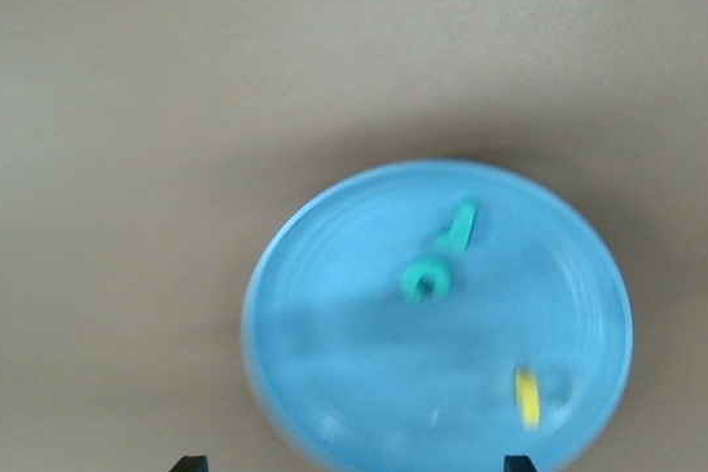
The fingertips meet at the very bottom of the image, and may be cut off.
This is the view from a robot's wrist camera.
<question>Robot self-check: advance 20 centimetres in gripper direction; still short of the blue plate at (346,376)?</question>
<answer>No</answer>
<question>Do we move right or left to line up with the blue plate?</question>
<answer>Left</answer>
